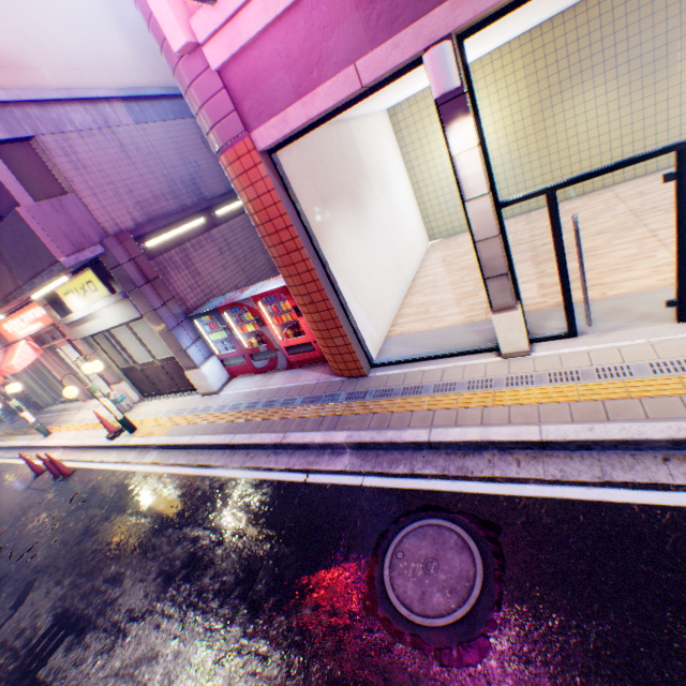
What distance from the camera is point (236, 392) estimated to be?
28.7ft

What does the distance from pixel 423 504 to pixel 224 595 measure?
109 inches

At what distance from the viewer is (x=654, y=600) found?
2.71 meters

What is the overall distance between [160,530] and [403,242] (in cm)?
884

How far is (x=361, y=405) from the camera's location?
6062mm

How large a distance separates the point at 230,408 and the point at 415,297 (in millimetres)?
5406

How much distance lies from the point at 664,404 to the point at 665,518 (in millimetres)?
1284

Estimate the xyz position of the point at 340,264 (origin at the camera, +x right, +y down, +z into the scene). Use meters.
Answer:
(-0.05, -1.52, 6.61)

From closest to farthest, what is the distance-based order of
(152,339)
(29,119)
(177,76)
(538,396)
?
(538,396)
(177,76)
(29,119)
(152,339)

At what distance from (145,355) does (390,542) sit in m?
10.9

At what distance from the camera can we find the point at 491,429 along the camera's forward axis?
448cm

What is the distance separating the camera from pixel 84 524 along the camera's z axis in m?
7.05

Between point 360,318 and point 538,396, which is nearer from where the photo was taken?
point 538,396

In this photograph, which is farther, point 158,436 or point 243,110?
point 158,436

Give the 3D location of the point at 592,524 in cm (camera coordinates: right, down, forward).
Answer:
(241, 176, 332)

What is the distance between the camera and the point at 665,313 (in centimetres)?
489

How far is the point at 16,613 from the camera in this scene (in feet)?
18.6

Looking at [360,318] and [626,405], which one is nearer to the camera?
[626,405]

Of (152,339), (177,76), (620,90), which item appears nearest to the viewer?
(177,76)

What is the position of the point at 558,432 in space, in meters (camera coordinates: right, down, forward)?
(2.54, 1.05, 4.04)

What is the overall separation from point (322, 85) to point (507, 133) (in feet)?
26.1

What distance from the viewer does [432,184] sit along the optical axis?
1127 cm

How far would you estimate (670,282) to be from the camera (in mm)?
5391
